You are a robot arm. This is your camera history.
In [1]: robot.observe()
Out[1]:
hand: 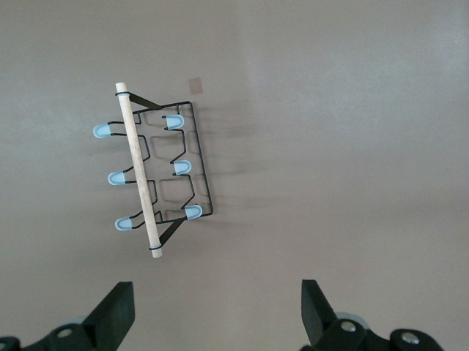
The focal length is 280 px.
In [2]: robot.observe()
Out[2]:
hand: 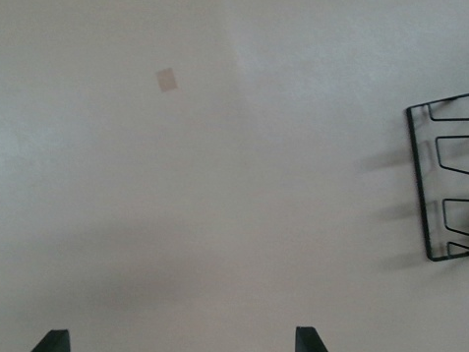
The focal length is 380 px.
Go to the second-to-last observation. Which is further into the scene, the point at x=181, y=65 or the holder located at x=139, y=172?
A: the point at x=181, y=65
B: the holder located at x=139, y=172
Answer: A
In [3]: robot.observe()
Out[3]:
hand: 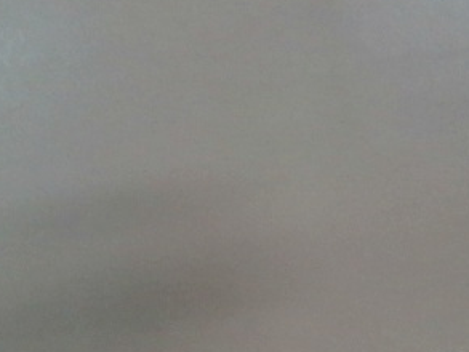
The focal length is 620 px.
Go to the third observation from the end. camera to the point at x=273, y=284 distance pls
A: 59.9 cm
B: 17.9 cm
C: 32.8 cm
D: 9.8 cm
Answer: A
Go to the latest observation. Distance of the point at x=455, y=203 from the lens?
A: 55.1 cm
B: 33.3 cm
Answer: A
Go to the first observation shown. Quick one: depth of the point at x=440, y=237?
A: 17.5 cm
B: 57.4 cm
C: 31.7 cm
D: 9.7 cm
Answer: B
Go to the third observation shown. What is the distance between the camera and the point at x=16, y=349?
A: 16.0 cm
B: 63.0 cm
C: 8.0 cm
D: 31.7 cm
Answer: B
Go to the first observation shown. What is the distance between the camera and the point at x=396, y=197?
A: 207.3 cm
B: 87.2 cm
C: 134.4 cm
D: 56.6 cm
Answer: D
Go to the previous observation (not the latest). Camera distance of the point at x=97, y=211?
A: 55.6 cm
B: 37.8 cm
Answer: A
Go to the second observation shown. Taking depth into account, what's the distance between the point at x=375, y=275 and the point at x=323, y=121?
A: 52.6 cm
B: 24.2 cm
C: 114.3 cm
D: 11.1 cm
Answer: B
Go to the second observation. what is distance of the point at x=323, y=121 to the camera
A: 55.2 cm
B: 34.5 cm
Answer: A
